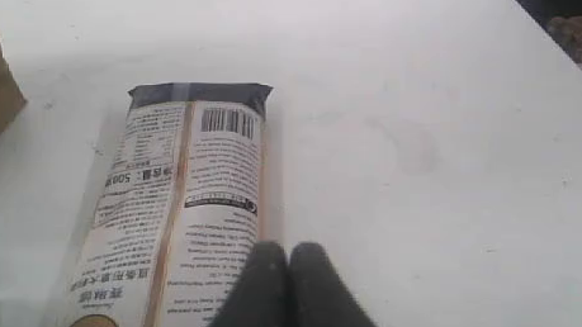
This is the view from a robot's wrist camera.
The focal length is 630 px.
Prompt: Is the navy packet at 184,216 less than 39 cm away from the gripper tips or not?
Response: Yes.

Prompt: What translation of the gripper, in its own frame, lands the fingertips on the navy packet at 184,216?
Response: Left by 4.7 cm, then down by 7.0 cm, then forward by 17.0 cm.

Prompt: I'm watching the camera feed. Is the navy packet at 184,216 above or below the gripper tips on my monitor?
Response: Above.

